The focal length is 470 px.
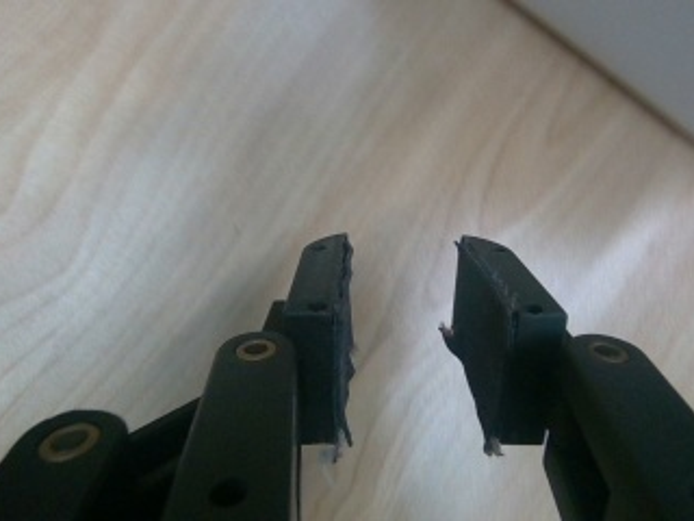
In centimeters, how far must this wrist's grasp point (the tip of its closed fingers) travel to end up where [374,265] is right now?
3.2

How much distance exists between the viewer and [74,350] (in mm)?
136

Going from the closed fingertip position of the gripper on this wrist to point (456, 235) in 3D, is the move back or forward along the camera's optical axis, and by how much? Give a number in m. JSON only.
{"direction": "forward", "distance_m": 0.034}

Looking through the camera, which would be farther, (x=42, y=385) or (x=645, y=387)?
(x=42, y=385)

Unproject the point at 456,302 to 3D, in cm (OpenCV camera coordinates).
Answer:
(2.7, 1.0, 11.4)

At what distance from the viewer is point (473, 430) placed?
0.14 m

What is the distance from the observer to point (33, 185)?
14.1 cm

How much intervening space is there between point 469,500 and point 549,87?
0.437ft

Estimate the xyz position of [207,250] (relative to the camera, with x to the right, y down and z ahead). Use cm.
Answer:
(-4.2, -0.3, 14.2)

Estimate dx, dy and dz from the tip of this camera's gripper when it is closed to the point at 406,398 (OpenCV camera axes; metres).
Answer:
(0.005, 0.034, 0.027)

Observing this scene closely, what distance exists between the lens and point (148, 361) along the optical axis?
0.450 feet

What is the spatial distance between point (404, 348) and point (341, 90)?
0.08 metres

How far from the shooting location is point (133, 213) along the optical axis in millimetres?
142

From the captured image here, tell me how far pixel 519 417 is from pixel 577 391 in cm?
1.7

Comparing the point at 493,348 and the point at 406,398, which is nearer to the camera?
the point at 493,348

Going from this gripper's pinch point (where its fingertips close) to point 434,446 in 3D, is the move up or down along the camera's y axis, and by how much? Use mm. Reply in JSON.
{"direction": "down", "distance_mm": 47}

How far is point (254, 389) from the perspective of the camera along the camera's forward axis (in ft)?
0.21

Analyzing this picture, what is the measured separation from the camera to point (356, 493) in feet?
0.45

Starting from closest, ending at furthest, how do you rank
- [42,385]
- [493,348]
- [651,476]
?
[651,476]
[493,348]
[42,385]

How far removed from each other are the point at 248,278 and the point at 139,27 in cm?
8.6

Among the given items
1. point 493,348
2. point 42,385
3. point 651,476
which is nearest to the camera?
point 651,476

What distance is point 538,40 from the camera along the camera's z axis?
15.6 cm

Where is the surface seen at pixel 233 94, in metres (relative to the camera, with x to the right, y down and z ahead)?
(-0.035, -0.052, 0.148)

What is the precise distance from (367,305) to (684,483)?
9.9 centimetres

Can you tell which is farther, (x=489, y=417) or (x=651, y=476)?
(x=489, y=417)

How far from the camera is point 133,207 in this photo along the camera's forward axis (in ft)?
0.47
